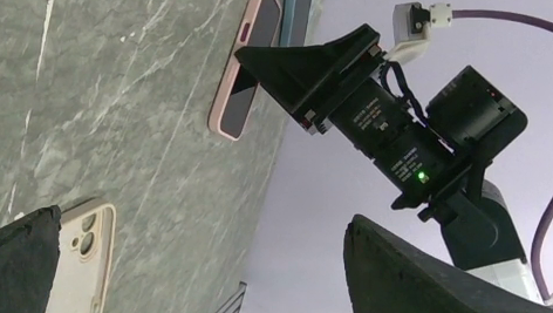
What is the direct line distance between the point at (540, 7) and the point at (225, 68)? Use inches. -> approximately 20.4 inches
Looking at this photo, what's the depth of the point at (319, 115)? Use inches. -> approximately 18.0 inches
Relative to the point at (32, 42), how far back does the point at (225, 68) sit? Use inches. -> approximately 10.0 inches
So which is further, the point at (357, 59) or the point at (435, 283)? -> the point at (357, 59)
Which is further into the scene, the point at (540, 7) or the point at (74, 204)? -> the point at (540, 7)
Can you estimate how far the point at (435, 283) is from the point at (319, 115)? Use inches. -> approximately 14.5 inches
